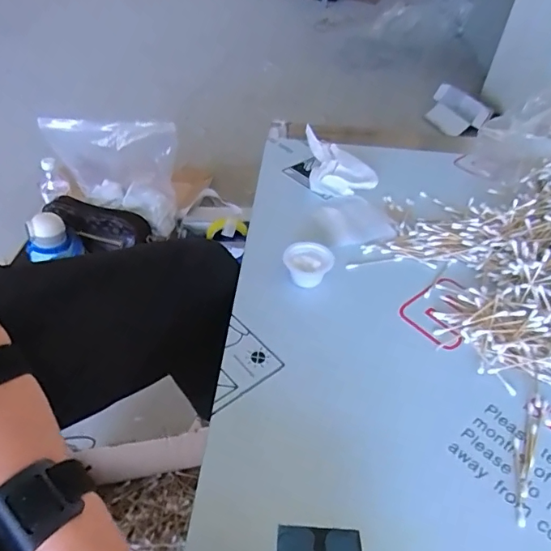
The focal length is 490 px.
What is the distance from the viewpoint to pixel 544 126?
2.005 feet

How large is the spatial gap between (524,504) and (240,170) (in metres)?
1.445

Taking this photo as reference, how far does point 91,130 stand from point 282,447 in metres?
0.846

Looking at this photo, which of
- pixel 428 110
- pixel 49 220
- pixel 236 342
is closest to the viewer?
pixel 236 342

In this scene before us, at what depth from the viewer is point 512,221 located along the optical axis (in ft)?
1.890

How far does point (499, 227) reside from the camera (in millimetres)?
582

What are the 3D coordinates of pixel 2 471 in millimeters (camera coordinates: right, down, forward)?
(-138, 100, 246)

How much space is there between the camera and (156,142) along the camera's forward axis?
40.44 inches

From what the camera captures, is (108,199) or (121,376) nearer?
(121,376)

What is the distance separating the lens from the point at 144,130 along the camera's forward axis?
1011 millimetres

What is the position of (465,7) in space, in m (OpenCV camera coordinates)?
(0.861, -1.213, 2.197)

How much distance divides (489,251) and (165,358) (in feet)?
1.389

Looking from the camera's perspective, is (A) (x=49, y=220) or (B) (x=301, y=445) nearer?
(B) (x=301, y=445)

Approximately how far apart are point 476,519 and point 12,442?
1.069 feet

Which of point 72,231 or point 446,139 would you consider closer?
point 446,139

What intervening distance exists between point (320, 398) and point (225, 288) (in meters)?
0.198

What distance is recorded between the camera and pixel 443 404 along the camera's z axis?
43.6 centimetres

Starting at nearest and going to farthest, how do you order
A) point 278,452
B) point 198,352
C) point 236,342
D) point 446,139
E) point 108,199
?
point 278,452 → point 236,342 → point 198,352 → point 446,139 → point 108,199

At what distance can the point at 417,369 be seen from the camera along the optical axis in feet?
1.533

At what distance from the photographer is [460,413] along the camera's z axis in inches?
16.82

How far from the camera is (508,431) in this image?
41.6 centimetres

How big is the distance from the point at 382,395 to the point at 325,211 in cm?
26.2

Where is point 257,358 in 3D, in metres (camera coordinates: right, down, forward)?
(-0.017, 0.079, 0.462)
